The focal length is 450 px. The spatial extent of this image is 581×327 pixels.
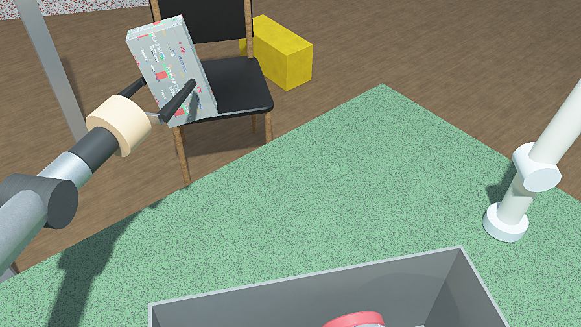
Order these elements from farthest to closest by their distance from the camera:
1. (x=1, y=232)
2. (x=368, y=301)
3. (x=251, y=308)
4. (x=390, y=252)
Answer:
(x=390, y=252) > (x=368, y=301) > (x=251, y=308) > (x=1, y=232)

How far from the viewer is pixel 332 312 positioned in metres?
0.631

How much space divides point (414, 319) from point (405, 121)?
0.546 metres

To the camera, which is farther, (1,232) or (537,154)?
(537,154)

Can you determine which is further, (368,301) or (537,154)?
(537,154)

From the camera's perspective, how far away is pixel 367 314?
512 millimetres

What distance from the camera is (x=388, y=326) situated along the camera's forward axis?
2.323 ft

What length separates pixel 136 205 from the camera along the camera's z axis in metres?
2.041

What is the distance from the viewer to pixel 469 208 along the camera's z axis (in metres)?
0.917

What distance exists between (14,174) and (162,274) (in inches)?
12.43

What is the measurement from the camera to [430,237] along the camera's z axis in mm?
864

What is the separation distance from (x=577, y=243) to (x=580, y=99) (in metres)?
0.347

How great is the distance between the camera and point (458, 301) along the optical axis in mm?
606

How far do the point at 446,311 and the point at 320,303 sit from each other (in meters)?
0.190

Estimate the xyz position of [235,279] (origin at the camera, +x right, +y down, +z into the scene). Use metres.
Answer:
(-0.097, 0.207, 0.793)

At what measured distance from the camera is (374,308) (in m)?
0.652

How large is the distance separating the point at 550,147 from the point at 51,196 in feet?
2.391

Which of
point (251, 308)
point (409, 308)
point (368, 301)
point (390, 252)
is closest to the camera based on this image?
point (251, 308)

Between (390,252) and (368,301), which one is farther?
(390,252)

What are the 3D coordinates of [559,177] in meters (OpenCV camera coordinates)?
(0.443, 0.023, 0.736)

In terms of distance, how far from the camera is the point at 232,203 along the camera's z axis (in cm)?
92.0

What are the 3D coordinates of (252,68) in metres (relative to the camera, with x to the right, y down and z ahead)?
(-0.172, -0.431, 2.026)

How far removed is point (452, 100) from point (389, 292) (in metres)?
2.242
